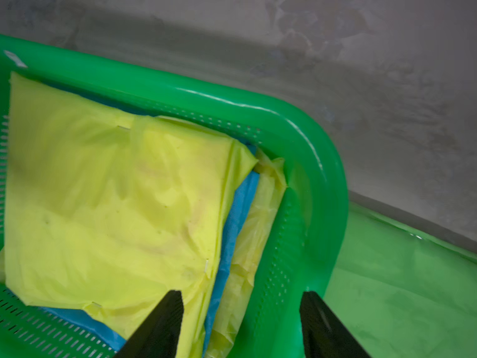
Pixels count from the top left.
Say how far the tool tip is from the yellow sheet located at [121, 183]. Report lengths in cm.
Around 13.6 cm
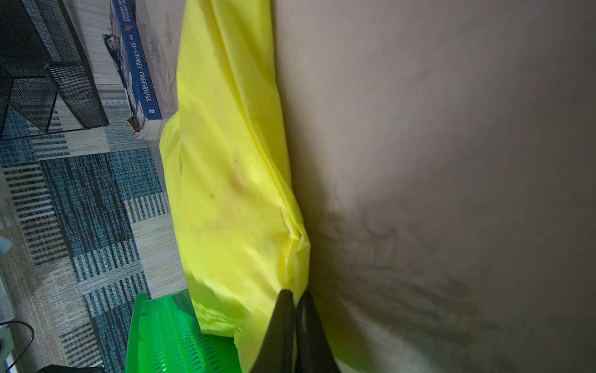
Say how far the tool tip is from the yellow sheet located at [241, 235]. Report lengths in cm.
Around 4.8 cm
